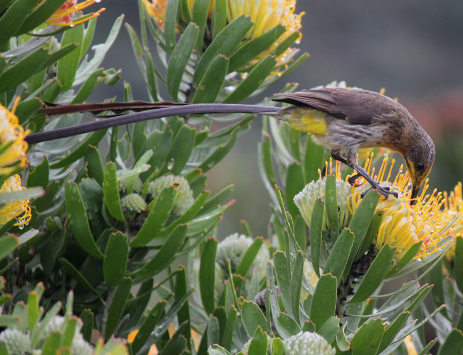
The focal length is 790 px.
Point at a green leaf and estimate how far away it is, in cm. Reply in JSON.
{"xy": [362, 221], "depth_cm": 58.8}
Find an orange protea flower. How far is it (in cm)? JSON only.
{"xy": [405, 215], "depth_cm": 61.4}
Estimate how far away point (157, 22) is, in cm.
78.8
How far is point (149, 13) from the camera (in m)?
0.779
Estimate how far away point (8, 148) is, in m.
0.468
